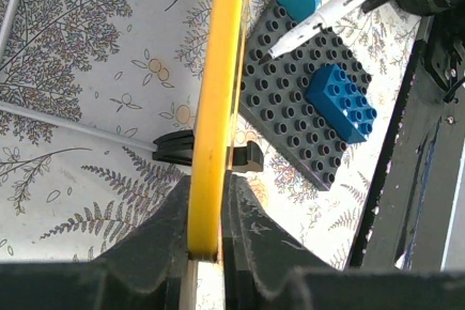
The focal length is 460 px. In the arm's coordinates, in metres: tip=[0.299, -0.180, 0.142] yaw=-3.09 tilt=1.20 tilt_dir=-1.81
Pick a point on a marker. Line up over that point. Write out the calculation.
Marker: at (343, 5)
Spot straight below the gripper: (74, 206)
Offset right in the image ~ 0.072 m
Offset up in the image ~ 0.087 m
Image right, in the arm's axes = (cos(yaw), sin(yaw)) = (cos(-3.09), sin(-3.09)) = (-0.999, -0.052)
Image up, in the arm's axes = (-sin(yaw), cos(yaw)) = (0.052, -0.999)
Move = offset right * image right + offset up * image up = 0.072 * (-0.999, -0.052) + 0.087 * (0.052, -0.999) = (-0.067, -0.091) m
Goal = tip + move = (0.299, -0.180) + (-0.067, -0.091) = (0.232, -0.271) m
Distance to move = sqrt((-0.067)**2 + (-0.091)**2) = 0.113 m
Lined up before the move (within 0.02 m)? 0.113 >= 0.02, so no
